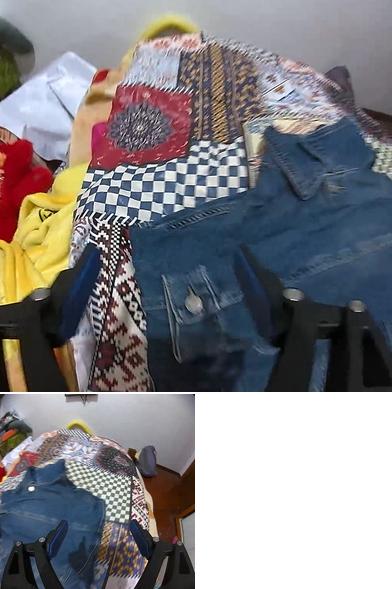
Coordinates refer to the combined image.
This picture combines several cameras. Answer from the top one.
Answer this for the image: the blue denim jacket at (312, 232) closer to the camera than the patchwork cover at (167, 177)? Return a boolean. true
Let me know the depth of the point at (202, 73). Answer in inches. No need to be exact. 19 in
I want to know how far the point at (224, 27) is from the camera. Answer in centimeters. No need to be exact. 108 cm
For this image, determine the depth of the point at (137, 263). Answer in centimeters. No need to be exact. 25 cm
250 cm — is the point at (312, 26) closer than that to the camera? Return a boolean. true
